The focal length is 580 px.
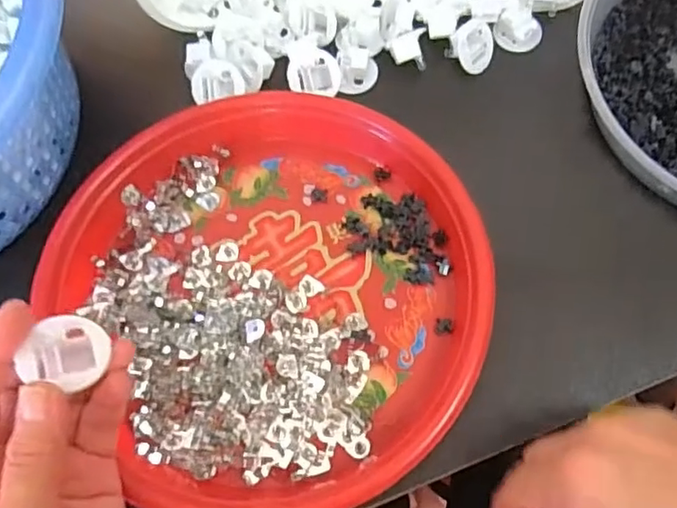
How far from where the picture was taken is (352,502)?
28.5 centimetres

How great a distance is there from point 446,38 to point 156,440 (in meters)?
0.306

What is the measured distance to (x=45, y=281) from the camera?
0.340m

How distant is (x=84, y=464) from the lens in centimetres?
27.6

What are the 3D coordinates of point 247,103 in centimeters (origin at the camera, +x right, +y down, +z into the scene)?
(-5.5, -9.3, 37.9)

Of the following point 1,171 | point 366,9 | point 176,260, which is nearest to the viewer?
point 1,171

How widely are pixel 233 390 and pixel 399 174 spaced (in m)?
0.161

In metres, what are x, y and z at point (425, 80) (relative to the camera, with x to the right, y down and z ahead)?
(0.060, -0.118, 0.398)

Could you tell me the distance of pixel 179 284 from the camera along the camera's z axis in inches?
13.90

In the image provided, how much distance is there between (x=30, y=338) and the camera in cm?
25.4

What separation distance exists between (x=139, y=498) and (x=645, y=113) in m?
0.360

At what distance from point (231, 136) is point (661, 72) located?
0.284m

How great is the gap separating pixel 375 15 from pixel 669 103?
0.671 feet

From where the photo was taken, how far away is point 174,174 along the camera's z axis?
37.7 centimetres

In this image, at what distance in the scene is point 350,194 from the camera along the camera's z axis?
364mm

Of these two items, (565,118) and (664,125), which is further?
(565,118)

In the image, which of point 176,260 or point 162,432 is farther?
point 176,260

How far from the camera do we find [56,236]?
1.145 ft

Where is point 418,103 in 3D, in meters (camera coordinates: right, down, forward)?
(0.055, -0.102, 0.394)

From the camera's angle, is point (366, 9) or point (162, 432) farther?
point (366, 9)

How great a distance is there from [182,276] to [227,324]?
0.042 metres

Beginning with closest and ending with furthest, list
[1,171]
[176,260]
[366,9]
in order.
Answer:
[1,171] < [176,260] < [366,9]

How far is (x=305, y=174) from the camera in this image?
1.227 ft
